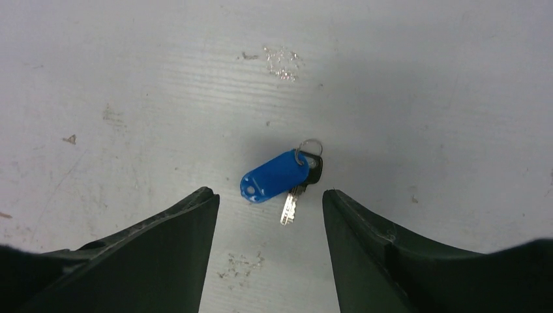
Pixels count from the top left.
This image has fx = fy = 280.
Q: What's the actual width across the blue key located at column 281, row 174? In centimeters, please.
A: 2.1cm
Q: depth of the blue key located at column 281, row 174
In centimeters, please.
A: 17.9cm
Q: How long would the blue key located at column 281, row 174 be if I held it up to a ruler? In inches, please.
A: 1.9in
